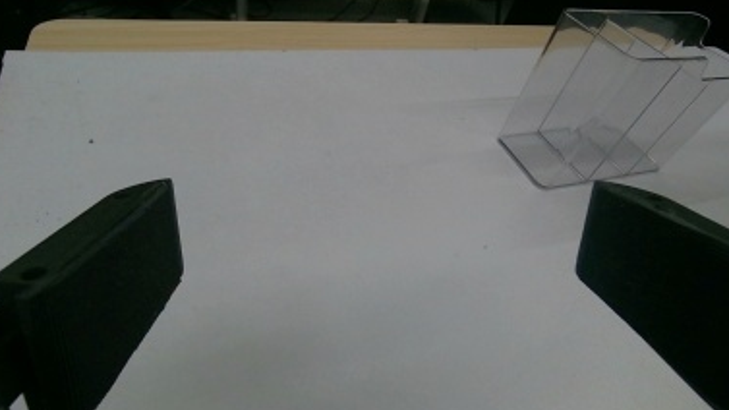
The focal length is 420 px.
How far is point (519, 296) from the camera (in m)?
0.224
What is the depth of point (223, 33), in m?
0.405
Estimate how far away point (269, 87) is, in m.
0.322
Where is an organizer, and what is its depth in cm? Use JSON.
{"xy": [627, 87], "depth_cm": 23.6}
